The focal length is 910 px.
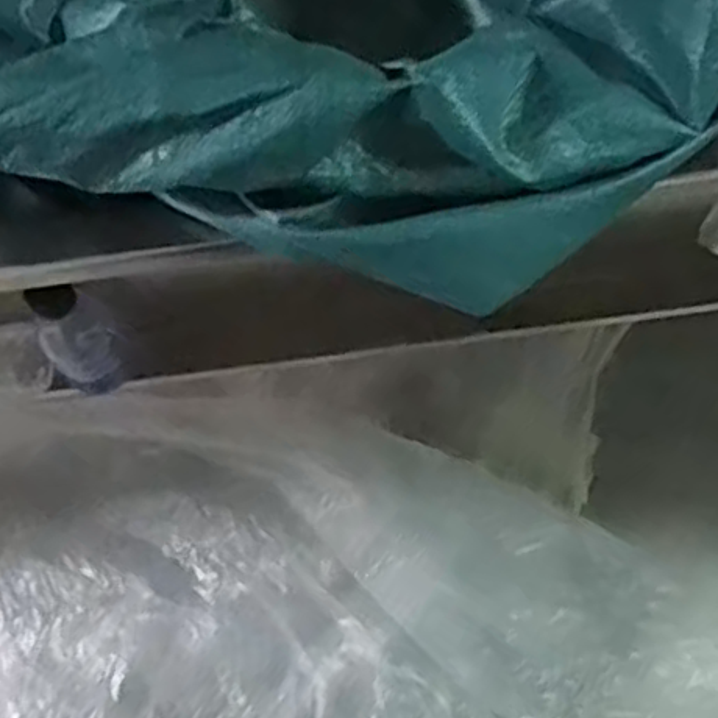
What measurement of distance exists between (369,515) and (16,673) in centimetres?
38.8

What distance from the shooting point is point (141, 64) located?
523 millimetres

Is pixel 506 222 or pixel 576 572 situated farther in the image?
pixel 576 572

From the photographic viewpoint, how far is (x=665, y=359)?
161.4 centimetres

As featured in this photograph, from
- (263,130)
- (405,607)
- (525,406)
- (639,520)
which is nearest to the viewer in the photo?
(263,130)

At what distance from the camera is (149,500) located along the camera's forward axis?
38.03 inches

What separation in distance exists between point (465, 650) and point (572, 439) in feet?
0.973

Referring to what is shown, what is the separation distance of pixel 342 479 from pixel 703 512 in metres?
0.983

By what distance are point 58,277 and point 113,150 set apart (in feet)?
0.441

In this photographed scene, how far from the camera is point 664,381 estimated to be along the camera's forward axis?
5.325ft

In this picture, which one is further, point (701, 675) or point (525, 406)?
point (525, 406)

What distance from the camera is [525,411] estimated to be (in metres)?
1.038

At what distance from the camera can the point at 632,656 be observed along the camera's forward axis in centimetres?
92.9

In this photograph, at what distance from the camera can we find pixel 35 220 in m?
0.670

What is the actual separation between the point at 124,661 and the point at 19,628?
119 millimetres

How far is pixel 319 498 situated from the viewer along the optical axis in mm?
914

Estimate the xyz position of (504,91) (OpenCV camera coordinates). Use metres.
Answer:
(0.086, -0.157, 0.534)

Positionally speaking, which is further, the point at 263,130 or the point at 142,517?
the point at 142,517

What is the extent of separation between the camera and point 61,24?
0.600m

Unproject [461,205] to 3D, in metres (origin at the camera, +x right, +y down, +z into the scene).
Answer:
(0.061, -0.090, 0.537)

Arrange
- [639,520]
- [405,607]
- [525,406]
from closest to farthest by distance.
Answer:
[405,607] < [525,406] < [639,520]

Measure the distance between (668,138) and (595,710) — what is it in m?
0.631

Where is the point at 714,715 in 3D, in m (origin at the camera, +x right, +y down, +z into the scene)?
(0.386, 0.388, 0.967)
